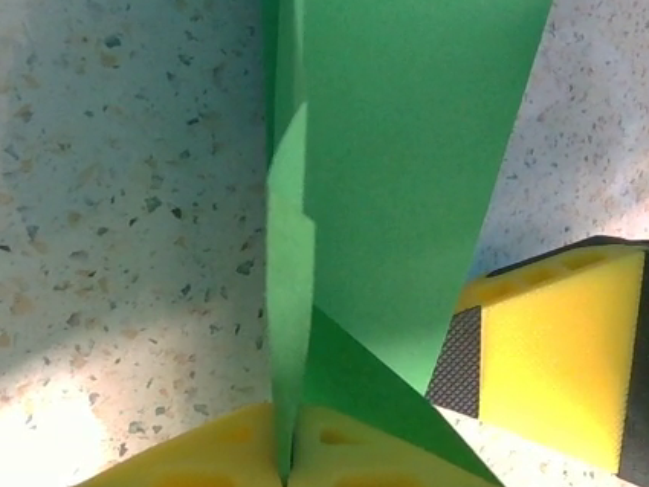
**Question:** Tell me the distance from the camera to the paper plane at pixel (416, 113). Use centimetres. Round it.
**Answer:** 12 cm

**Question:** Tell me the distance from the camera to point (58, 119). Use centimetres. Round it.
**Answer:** 10 cm

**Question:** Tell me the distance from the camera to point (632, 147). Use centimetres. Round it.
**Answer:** 23 cm

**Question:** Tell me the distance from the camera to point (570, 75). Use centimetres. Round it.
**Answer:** 20 cm

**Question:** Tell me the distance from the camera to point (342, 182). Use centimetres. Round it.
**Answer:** 12 cm

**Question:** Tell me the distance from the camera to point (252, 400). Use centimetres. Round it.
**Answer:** 14 cm

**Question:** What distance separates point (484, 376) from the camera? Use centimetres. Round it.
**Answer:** 15 cm

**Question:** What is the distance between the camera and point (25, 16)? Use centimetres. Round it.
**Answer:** 10 cm

